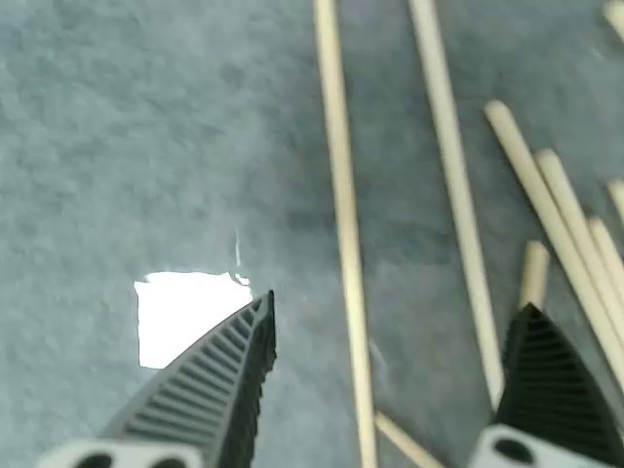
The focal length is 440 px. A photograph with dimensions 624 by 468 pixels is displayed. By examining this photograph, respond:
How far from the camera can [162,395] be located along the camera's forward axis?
0.288ft

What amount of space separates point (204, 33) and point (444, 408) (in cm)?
15.6

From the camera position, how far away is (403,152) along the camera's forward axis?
0.143m

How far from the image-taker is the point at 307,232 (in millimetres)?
152

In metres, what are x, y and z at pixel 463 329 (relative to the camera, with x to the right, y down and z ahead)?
(0.057, 0.035, 0.159)

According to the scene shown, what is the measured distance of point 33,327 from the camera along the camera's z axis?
160 millimetres

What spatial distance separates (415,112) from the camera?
0.141 metres

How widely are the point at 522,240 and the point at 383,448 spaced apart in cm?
9.1

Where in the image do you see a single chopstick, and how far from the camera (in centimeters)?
(341, 245), 14.9 centimeters

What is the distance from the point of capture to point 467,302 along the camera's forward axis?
15.6 centimetres

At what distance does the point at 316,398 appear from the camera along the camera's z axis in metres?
0.167

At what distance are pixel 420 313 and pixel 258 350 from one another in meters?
0.071

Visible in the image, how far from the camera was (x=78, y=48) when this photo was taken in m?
0.138

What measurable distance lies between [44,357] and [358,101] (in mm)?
145

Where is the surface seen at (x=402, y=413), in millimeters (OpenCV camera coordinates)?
(38, 70, 169)
